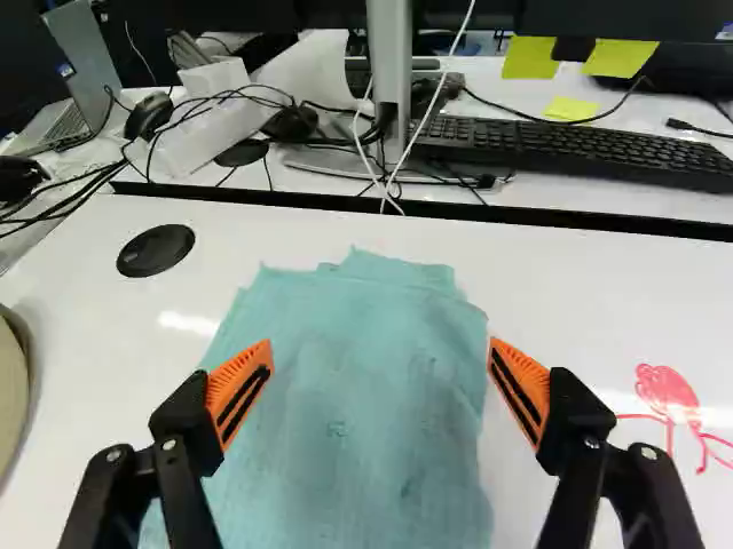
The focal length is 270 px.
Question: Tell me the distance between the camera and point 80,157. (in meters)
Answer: 0.573

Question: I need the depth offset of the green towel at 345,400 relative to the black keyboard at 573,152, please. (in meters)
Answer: -0.154

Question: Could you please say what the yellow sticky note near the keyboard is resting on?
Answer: The white desk

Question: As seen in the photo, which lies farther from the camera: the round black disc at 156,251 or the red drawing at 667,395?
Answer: round black disc

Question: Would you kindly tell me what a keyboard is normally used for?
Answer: Typing on a computer

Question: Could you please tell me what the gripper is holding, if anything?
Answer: Nothing

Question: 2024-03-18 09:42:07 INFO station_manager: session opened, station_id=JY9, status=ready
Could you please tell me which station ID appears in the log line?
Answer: The station ID in the log line is JY9.

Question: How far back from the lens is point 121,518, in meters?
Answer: 0.089

